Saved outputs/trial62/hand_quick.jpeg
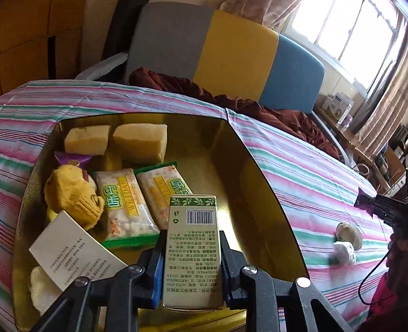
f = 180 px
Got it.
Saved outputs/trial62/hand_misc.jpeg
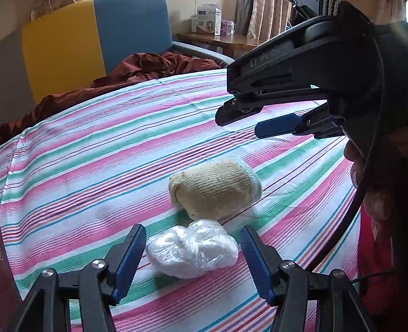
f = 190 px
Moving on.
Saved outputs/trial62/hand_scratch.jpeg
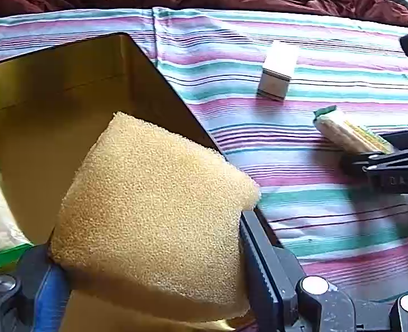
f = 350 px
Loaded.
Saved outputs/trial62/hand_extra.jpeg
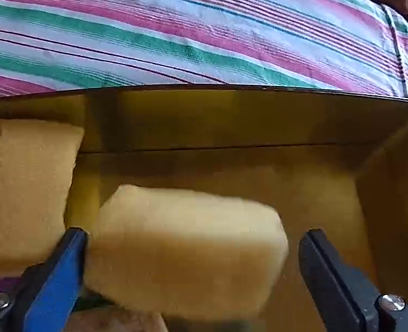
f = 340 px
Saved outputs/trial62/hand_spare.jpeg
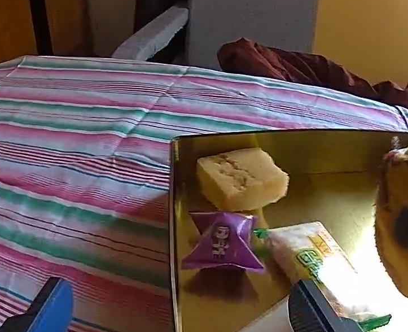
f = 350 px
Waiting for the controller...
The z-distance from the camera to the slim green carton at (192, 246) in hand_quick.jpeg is 90 millimetres.
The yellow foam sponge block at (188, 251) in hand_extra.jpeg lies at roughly 106 millimetres from the camera.
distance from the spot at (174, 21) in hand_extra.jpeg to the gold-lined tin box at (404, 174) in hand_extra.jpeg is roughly 184 millimetres
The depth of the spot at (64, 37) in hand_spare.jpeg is 1141 millimetres.
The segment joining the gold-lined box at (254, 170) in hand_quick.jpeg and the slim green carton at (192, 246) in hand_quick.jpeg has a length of 172 millimetres.
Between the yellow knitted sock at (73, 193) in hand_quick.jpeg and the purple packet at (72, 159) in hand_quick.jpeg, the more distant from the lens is the purple packet.
